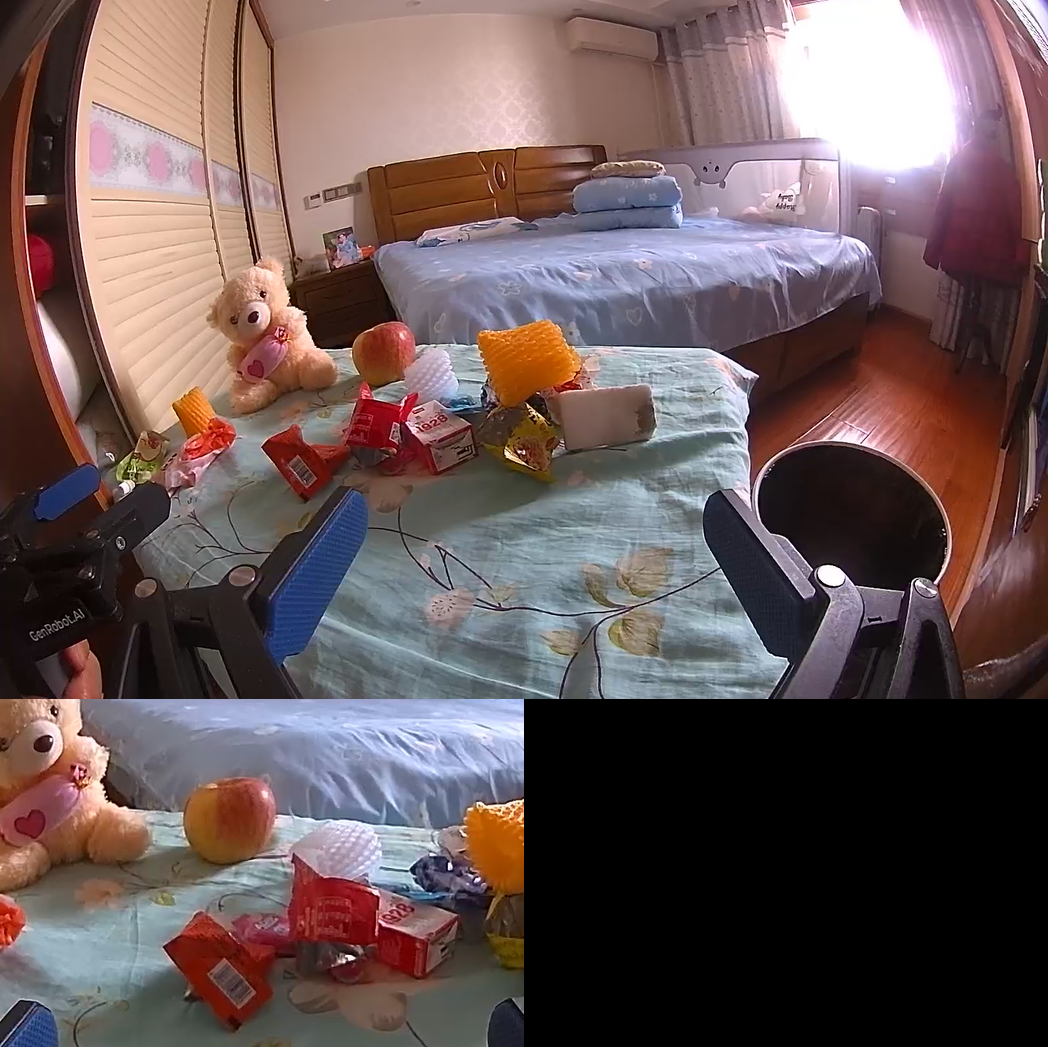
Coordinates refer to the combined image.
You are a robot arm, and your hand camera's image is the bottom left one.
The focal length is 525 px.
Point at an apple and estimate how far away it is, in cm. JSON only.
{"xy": [228, 820], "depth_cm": 48.9}
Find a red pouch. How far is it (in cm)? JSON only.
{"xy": [331, 907], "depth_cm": 32.7}
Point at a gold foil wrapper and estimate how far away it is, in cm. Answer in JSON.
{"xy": [521, 932], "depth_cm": 32.3}
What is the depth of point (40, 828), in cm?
45.8
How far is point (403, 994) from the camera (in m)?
0.32
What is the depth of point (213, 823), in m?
0.49
